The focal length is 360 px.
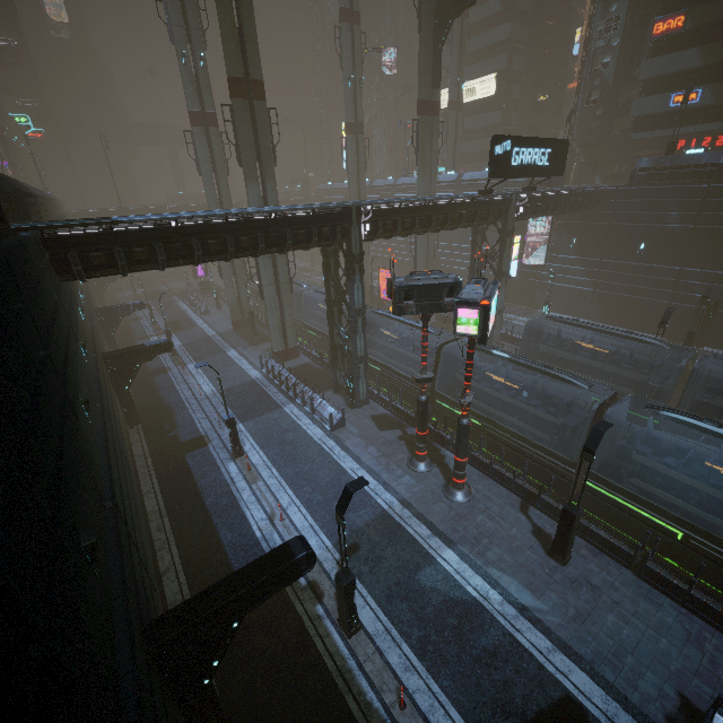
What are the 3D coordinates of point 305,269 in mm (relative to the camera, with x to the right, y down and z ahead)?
(-10364, -17064, 67000)

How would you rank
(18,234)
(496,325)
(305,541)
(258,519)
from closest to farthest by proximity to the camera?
(305,541), (18,234), (258,519), (496,325)

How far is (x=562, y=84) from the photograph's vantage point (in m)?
54.3

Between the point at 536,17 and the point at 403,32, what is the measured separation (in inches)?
1176

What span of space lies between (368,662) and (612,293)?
35.8 metres

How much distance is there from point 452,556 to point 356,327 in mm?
12468

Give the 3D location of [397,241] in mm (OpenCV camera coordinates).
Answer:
(5420, -18325, 55062)

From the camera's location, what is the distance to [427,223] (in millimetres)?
21109

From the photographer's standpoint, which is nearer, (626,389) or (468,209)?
(626,389)

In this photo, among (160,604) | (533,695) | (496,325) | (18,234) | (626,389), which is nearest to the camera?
(533,695)

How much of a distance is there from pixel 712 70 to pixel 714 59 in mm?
790

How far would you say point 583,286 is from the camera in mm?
35406

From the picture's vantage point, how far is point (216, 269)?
3044 inches

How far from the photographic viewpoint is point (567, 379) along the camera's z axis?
1536 centimetres

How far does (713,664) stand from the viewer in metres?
10.3

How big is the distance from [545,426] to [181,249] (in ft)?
59.8

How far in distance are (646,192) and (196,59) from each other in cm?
3785

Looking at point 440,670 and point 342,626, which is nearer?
point 440,670

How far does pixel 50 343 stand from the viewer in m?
7.80

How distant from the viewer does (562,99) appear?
2156 inches

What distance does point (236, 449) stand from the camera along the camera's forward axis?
62.8ft

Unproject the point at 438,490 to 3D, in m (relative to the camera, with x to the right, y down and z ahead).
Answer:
(3.57, 5.96, 16.66)

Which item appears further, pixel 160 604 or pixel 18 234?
pixel 160 604
